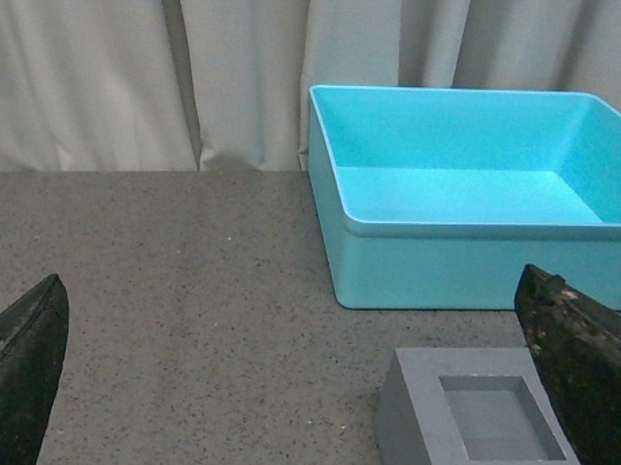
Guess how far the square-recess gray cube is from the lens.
around 11.5 inches
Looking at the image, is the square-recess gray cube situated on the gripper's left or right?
right
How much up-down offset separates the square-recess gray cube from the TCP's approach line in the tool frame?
7.6 inches down
